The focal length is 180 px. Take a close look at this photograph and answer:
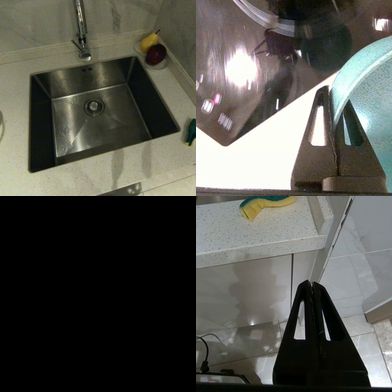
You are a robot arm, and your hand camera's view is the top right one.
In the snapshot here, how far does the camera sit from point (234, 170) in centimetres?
32.3

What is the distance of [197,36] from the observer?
220 mm

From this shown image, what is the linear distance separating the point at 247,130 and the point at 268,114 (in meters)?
0.045

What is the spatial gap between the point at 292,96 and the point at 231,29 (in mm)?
118

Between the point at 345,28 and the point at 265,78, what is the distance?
0.127 m

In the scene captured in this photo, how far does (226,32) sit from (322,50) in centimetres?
12.1

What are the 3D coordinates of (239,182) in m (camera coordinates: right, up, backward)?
(-0.099, -0.158, -0.337)

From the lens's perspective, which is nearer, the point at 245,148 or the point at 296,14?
the point at 296,14

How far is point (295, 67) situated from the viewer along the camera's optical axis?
9.68 inches

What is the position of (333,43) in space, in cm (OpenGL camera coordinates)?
(5.4, 7.4, -23.6)

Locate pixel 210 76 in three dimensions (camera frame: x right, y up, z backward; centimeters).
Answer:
(-10.8, 2.7, -24.4)

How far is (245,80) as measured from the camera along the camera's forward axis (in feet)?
0.818

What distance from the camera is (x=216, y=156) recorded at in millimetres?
305

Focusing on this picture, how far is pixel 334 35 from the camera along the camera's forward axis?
0.759 ft

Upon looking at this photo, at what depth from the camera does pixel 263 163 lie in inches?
12.65

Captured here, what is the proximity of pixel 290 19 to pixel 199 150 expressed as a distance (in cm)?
24.4

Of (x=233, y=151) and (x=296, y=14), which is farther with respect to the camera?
(x=233, y=151)

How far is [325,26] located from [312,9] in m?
0.026

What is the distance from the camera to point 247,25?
0.219m

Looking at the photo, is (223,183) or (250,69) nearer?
(250,69)

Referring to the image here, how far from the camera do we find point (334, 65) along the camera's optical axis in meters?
0.250
